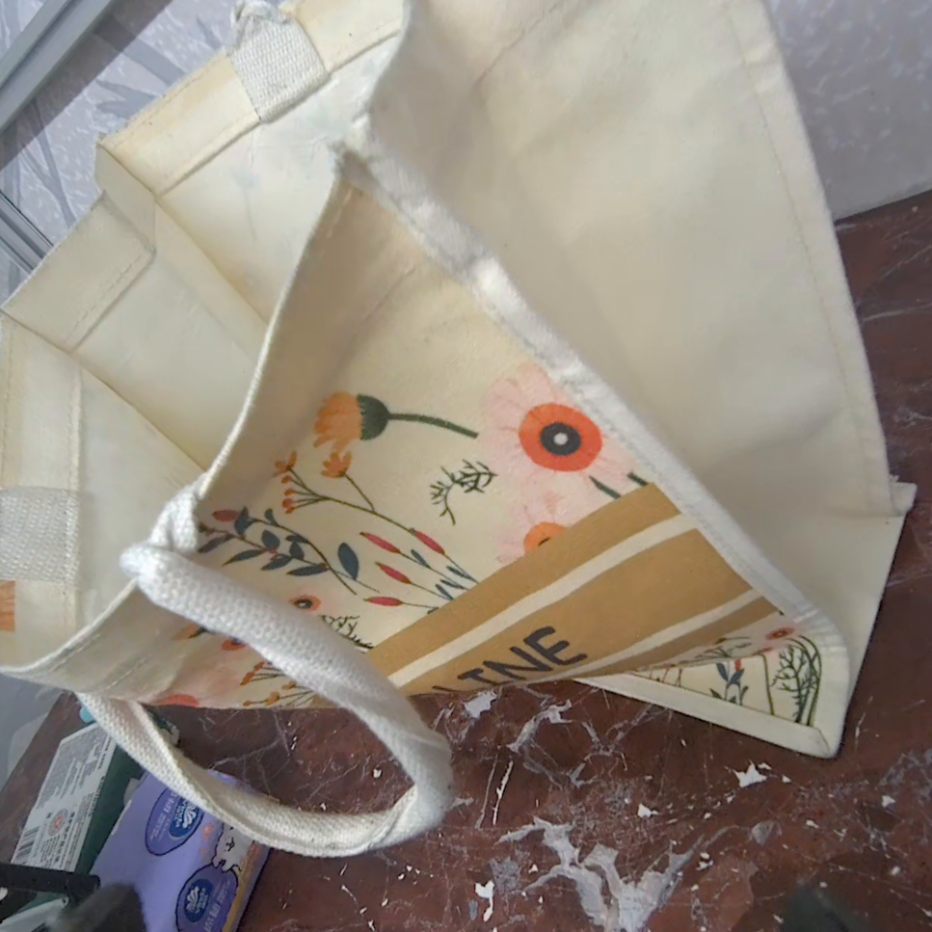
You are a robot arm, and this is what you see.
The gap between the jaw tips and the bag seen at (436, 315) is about 12.2 centimeters.
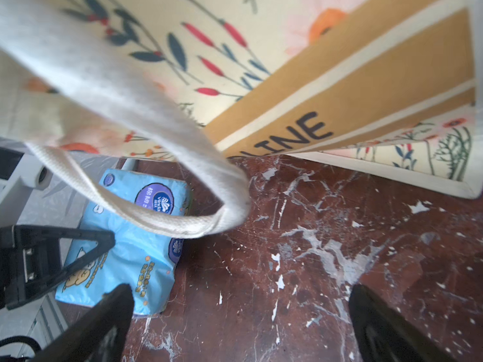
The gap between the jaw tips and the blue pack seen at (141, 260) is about 17.8 centimeters.
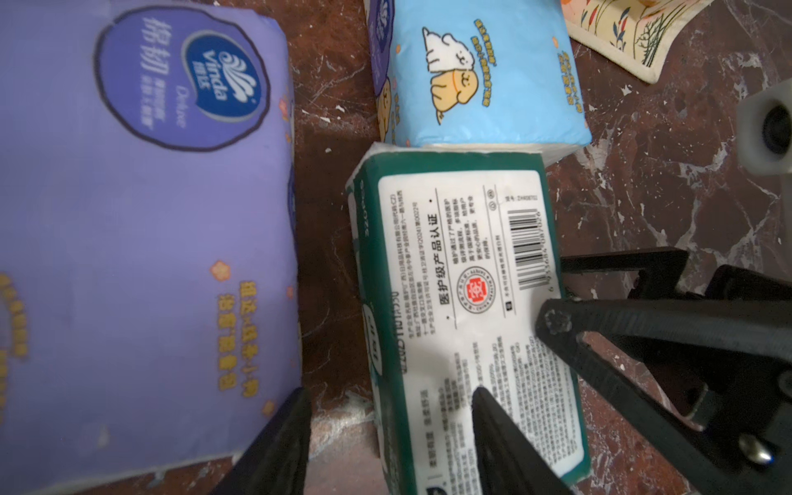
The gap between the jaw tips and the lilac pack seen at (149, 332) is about 7.5 centimeters.
